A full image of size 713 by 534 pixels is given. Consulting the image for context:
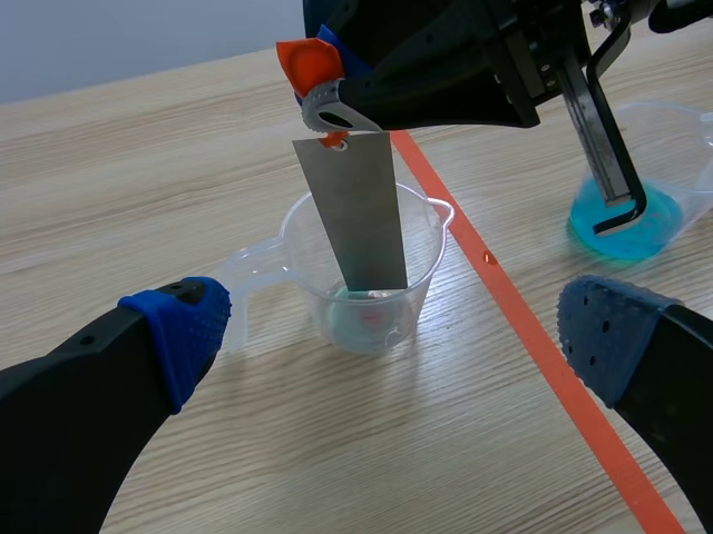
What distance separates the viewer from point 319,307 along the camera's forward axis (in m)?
0.259

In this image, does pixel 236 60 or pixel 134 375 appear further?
pixel 236 60

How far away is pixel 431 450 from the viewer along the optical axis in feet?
0.866

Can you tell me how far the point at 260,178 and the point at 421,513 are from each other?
301 mm

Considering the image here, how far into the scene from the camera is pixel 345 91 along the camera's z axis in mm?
148

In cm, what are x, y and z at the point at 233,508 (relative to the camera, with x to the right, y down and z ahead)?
(-7.3, 13.5, 24.9)

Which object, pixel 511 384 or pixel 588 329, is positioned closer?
pixel 588 329

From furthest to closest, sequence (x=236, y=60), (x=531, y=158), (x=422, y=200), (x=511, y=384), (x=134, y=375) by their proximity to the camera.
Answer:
1. (x=236, y=60)
2. (x=531, y=158)
3. (x=511, y=384)
4. (x=422, y=200)
5. (x=134, y=375)

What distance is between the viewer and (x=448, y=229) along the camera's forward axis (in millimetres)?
360

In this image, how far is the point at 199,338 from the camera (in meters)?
0.101

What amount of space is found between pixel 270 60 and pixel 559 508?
20.56 inches

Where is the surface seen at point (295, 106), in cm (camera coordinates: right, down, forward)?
(-6.9, -18.0, 46.3)

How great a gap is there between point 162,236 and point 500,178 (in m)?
0.299

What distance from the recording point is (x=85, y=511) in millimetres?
72

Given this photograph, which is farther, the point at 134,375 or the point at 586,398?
the point at 586,398

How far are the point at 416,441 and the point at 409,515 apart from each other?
0.135 ft

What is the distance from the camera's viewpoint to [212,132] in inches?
17.35

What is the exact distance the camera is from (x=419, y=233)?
271 mm

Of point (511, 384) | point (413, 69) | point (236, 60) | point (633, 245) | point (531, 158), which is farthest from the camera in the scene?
point (236, 60)

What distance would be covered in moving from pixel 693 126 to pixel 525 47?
0.266 m

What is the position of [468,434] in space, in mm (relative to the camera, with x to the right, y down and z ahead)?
(66, 98, 268)

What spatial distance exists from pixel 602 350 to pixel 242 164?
1.247 feet

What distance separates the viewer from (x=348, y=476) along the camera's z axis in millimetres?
257
